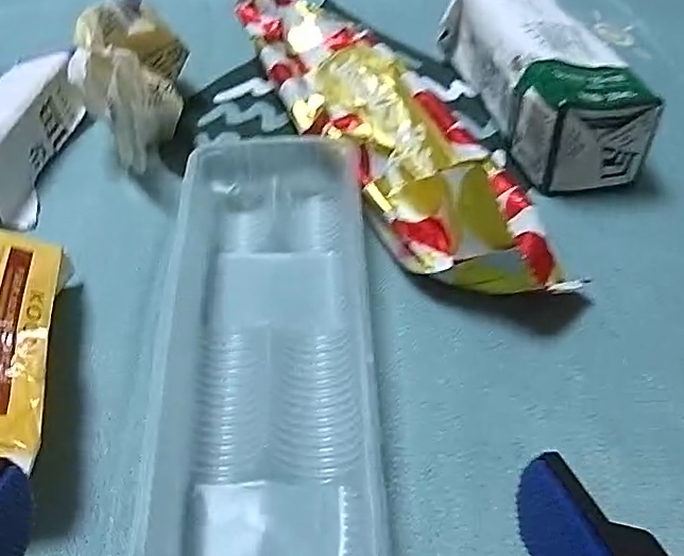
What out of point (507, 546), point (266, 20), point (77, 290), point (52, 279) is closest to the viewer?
point (507, 546)

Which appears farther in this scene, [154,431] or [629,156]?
[629,156]

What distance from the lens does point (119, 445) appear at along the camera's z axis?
0.513 ft

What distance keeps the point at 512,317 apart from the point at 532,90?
81 mm

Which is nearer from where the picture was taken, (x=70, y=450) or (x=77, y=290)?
(x=70, y=450)

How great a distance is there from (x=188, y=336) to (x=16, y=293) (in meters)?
0.050

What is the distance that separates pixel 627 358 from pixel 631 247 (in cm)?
5.0

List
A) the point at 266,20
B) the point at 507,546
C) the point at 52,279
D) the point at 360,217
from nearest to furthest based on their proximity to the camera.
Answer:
the point at 507,546, the point at 52,279, the point at 360,217, the point at 266,20

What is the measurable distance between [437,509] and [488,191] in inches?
3.18

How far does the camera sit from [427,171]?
0.210 m

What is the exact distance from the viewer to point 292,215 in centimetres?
21.5

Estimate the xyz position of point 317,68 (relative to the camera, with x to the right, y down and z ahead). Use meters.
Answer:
(-0.009, -0.083, 0.252)

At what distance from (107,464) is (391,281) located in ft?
0.320

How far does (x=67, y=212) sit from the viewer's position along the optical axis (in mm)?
214

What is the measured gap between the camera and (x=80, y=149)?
0.784 feet

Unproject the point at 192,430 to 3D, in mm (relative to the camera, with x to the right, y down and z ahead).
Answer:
(-37, 39, 160)

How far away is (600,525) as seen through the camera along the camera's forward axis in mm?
88

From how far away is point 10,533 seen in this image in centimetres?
9.3

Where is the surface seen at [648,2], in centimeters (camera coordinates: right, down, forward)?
(20.5, -17.9, 37.1)

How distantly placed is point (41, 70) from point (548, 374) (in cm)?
21.3

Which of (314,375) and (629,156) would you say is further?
(629,156)

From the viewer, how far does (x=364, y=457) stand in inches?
6.20

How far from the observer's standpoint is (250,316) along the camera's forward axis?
7.33 inches
